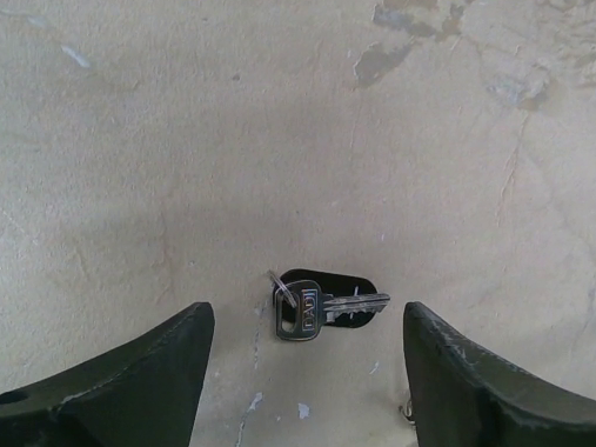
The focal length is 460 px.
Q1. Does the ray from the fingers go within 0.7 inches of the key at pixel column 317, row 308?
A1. nope

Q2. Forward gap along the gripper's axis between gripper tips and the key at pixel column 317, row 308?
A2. 0.9 inches

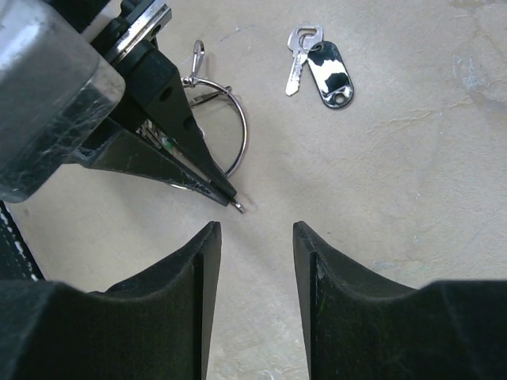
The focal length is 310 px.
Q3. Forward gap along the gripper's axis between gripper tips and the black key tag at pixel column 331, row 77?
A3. 4.6 inches

